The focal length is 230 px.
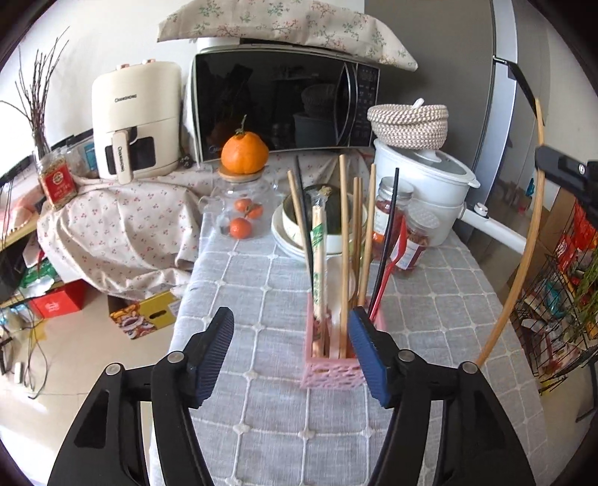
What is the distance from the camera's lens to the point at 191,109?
0.371 metres

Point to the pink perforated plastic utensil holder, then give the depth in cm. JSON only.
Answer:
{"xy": [333, 368], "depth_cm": 19.0}

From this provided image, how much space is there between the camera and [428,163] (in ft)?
1.184

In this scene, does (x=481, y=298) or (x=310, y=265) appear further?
(x=481, y=298)

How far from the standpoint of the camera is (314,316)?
21.1cm

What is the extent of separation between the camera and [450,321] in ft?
1.005

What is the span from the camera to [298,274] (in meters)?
0.375

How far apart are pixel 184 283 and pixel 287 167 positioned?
410 mm

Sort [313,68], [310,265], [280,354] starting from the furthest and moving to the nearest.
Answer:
[313,68] → [280,354] → [310,265]

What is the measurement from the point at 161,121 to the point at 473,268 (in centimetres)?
77.7

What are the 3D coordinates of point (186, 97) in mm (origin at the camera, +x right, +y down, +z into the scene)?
(-232, -340, 378)

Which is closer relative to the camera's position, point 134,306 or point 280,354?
point 280,354

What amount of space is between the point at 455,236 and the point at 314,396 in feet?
1.711

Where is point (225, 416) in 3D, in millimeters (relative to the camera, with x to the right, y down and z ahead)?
(-75, 186, 204)

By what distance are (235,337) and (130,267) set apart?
391 mm

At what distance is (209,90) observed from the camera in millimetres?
345

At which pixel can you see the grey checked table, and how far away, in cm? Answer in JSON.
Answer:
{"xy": [269, 419], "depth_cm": 20.8}

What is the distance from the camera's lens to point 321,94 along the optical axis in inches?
17.46

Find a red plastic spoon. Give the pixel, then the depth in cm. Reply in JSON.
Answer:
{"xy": [401, 242], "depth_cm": 19.6}

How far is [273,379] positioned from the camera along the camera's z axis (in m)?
0.245
